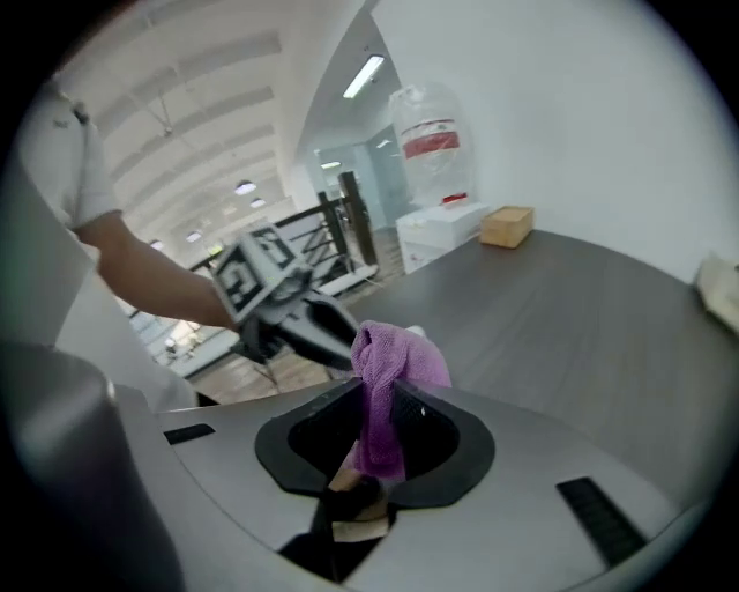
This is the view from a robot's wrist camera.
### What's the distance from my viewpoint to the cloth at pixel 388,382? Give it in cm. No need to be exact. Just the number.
10

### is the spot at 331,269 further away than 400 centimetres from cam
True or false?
false

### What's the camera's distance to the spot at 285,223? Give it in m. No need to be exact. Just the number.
1.54

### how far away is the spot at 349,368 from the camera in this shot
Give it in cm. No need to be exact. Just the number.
17

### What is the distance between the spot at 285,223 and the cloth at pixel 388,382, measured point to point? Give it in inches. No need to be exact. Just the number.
73

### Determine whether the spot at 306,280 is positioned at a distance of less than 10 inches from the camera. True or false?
true

